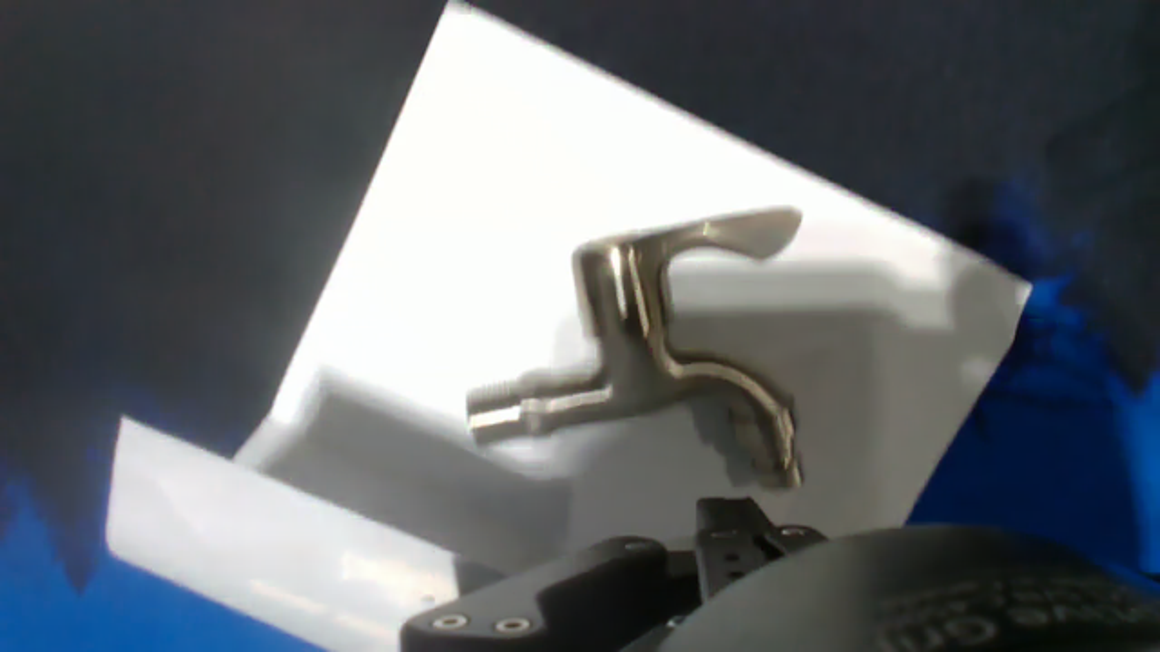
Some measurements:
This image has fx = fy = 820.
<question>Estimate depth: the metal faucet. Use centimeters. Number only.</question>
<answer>24.3</answer>
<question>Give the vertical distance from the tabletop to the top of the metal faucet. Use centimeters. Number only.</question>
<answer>2.6</answer>
